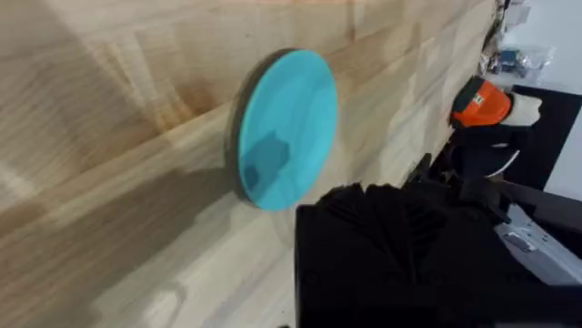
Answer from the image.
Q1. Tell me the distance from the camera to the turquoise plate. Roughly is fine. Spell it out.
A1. twenty-three centimetres

